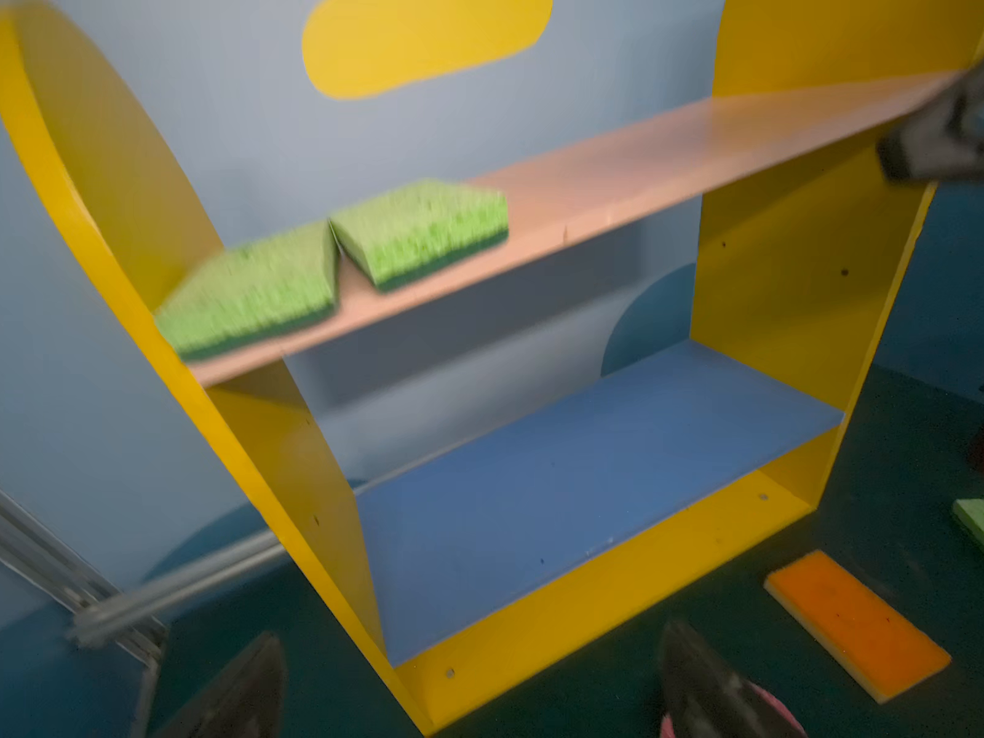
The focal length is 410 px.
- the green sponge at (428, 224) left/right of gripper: Left
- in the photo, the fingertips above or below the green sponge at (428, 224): Below
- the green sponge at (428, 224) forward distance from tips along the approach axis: 14 cm
